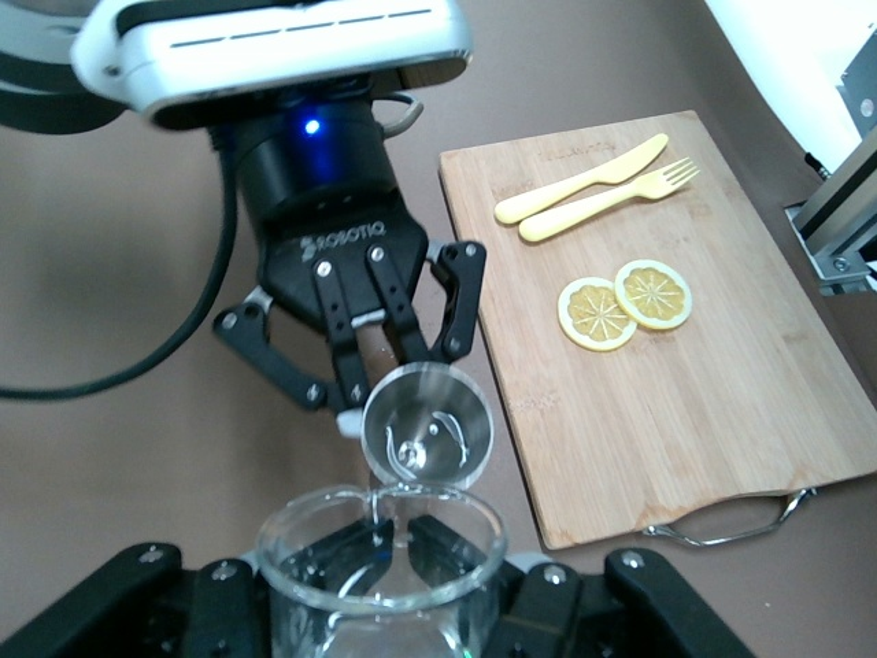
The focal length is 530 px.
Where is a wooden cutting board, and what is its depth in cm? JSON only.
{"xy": [735, 403], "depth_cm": 35.3}
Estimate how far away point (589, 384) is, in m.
0.361
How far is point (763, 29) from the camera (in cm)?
55.2
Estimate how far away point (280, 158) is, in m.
0.206
